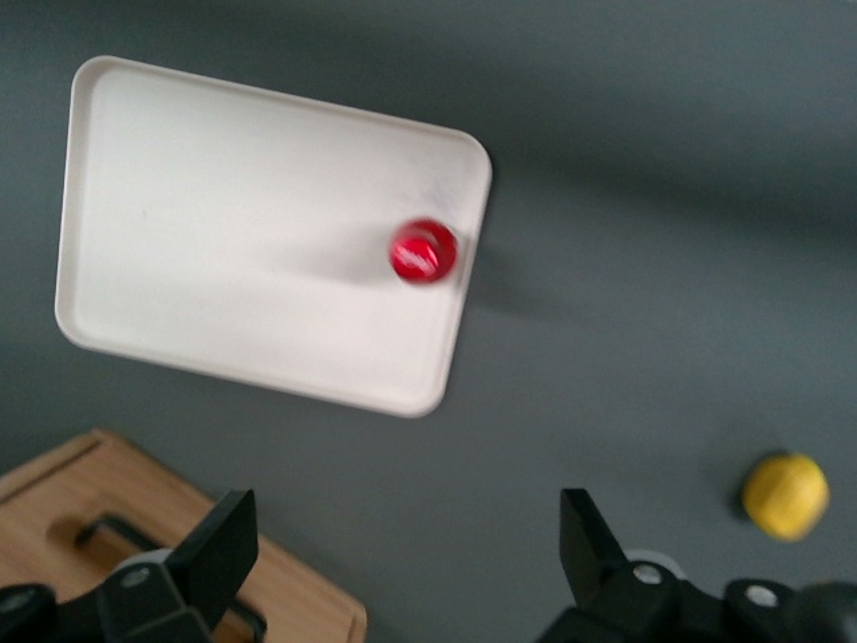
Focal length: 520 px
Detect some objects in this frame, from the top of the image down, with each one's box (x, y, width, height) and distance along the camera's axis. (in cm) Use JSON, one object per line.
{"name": "white rectangular tray", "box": [56, 58, 434, 359], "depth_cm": 48.1}
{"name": "wooden box", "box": [0, 430, 367, 213], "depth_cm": 41.4}
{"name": "yellow lemon", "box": [742, 454, 87, 87], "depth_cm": 47.9}

